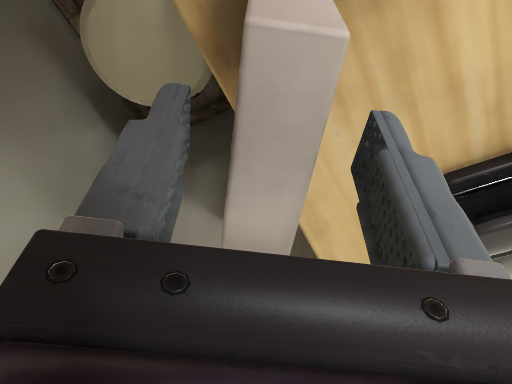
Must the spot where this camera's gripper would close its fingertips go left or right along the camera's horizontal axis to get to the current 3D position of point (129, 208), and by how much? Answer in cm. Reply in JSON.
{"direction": "left", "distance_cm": 3.7}

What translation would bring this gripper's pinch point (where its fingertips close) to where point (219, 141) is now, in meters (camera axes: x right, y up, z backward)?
(-0.101, 0.104, -0.828)

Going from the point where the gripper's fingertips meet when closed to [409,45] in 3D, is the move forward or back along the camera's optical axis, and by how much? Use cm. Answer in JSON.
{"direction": "forward", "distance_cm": 13.6}

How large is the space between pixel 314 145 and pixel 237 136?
0.085ft

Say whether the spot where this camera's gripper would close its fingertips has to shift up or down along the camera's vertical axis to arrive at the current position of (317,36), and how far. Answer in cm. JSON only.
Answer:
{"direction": "up", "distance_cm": 1.8}

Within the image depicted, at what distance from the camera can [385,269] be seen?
70 mm

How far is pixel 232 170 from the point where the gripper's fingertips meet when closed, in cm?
2.8

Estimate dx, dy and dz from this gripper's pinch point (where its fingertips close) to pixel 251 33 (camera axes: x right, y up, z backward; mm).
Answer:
(-9, 19, 45)

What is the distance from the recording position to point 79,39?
98.6 centimetres

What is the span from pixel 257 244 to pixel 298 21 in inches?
3.45

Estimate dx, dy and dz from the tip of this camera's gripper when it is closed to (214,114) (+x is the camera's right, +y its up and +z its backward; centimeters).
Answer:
(-12.8, 19.9, -96.2)

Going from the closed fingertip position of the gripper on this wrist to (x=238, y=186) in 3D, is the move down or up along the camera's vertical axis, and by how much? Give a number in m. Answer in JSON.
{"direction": "down", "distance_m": 0.022}

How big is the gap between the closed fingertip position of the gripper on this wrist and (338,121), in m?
0.192

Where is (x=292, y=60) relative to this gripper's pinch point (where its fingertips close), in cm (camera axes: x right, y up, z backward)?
(0.3, 1.3, 4.0)

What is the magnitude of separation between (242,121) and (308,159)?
0.027m

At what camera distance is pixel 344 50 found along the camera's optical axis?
109mm

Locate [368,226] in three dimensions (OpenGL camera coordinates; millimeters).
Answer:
(37, -11, -128)

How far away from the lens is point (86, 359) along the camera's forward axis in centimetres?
5.1

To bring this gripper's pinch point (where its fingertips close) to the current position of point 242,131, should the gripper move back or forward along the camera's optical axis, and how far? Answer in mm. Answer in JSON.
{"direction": "back", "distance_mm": 25}

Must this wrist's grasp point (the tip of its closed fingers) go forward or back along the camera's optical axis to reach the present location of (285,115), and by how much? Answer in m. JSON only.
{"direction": "back", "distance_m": 0.029}
